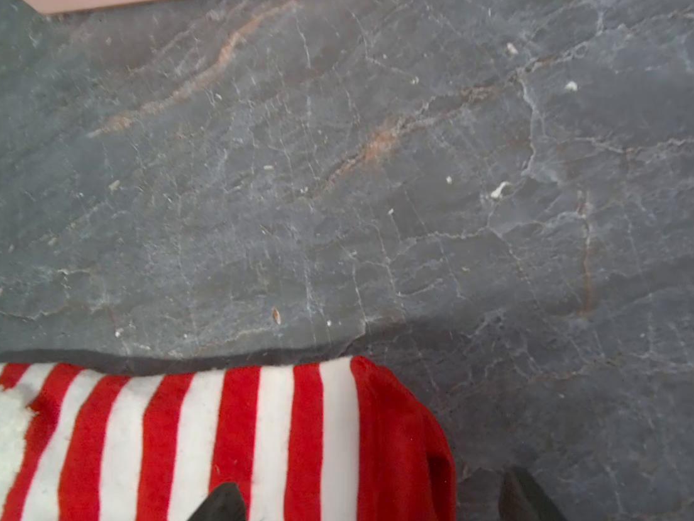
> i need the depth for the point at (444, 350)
15.1 centimeters or so.
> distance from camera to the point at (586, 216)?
About 14.6 centimeters.
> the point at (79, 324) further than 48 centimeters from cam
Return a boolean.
false
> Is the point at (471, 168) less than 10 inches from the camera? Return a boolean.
true
